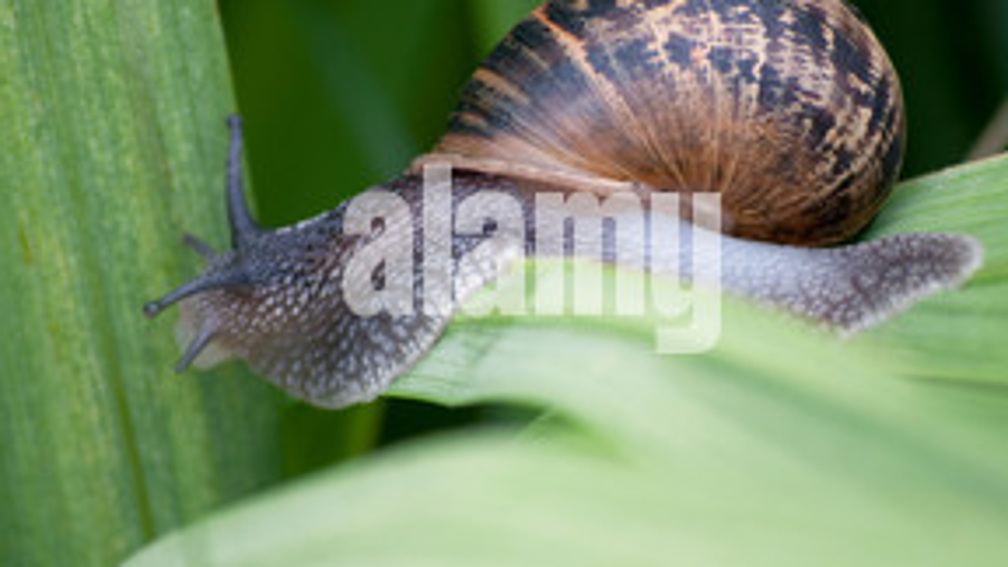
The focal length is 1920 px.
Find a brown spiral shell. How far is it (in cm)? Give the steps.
Location: (694, 96)
Opposite edges: (474, 75), (901, 113)
Size in the image = √((901 − 474)² + (113 − 75)²) = 429 px
Actual size ≈ 2.8 cm
Distance from the camera = focal length × actual size / size in the image = 1920 × 2.8 / 429 = 12.5 cm
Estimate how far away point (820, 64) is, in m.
0.125
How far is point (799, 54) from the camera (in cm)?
12.5
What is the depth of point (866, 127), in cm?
12.5
